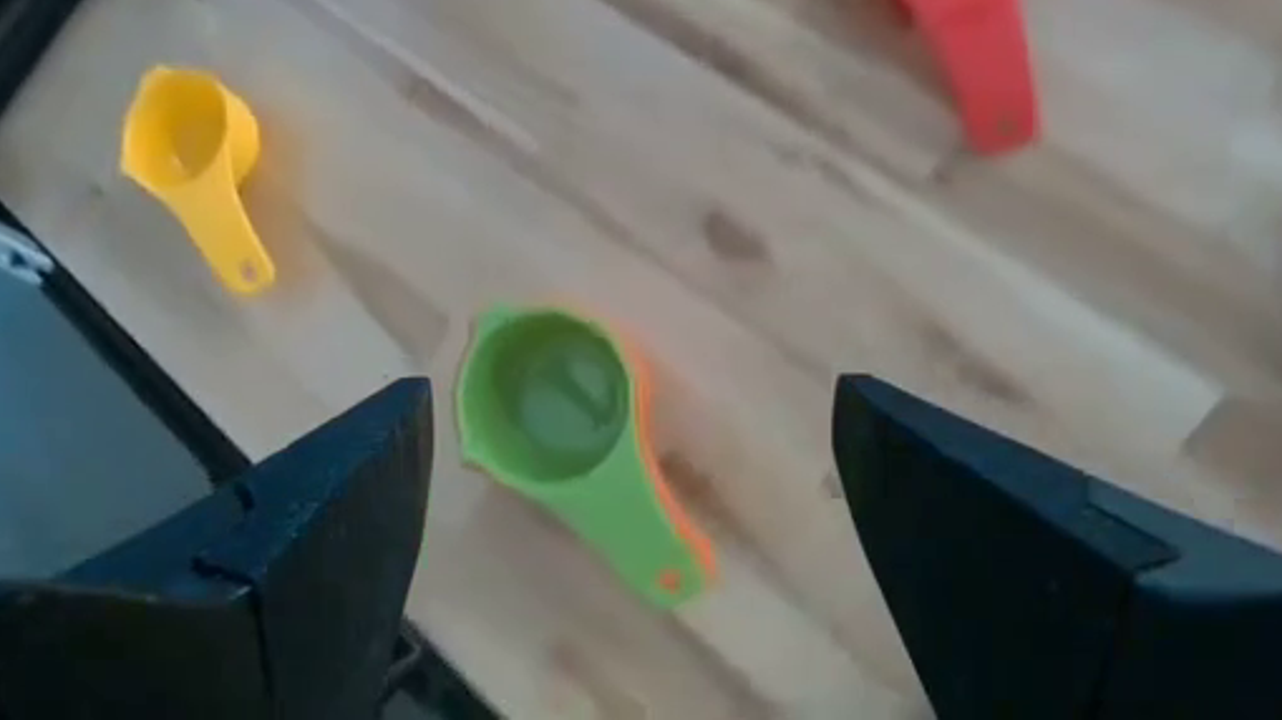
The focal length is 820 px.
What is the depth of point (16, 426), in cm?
150.4
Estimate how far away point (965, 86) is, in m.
0.362
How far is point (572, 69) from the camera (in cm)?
43.5
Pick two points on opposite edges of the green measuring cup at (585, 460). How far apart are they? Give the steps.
Real size ≈ 6.6 cm
Edges: (549, 507), (645, 384)
Apparent size = √((645 − 549)² + (507 − 384)²) = 156 px
